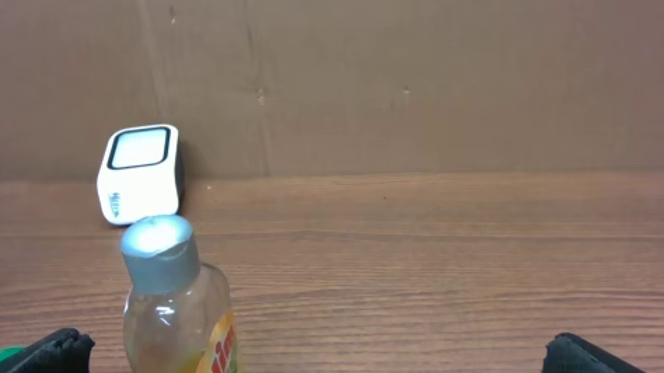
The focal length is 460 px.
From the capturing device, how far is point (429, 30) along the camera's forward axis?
552 millimetres

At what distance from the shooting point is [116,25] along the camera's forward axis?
0.594 metres

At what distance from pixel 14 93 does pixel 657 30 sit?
85.2 cm

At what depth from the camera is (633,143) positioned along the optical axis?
22.99 inches

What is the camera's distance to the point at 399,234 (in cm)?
48.9

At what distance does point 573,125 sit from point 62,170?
743mm

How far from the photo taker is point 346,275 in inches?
16.92

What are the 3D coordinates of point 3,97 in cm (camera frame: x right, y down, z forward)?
(-48.5, -13.1, 66.1)

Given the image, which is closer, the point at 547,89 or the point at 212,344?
the point at 212,344

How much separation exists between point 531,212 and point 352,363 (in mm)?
296

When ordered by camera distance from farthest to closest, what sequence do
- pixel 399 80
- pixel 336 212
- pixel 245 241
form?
pixel 399 80 → pixel 336 212 → pixel 245 241

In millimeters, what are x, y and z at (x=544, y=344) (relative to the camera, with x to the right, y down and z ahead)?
(158, 117, 336)

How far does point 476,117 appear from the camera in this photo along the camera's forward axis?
1.940ft

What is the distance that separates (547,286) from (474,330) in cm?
9.1

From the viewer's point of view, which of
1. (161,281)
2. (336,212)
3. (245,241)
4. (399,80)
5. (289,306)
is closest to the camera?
(161,281)

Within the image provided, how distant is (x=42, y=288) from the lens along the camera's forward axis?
1.459 ft

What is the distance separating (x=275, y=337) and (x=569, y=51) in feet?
1.545

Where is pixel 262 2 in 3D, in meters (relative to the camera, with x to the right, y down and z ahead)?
(-0.085, -0.228, 0.560)

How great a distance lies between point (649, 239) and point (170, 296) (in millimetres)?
461

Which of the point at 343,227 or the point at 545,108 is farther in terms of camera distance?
the point at 545,108

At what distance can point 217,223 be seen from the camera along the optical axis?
1.775ft

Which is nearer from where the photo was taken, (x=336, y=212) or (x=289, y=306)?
(x=289, y=306)

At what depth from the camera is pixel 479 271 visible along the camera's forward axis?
42.3cm
